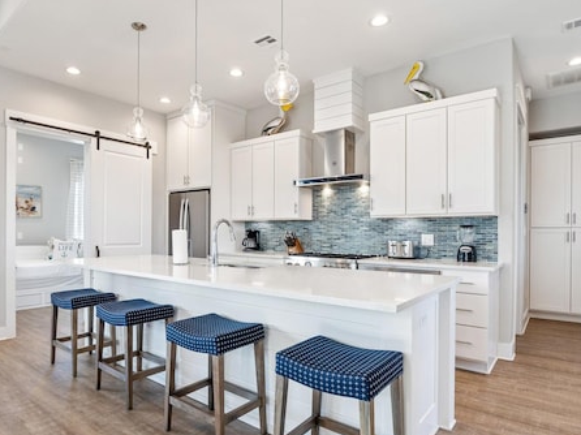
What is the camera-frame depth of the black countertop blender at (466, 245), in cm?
368.0
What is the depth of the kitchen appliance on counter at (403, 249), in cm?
395.9
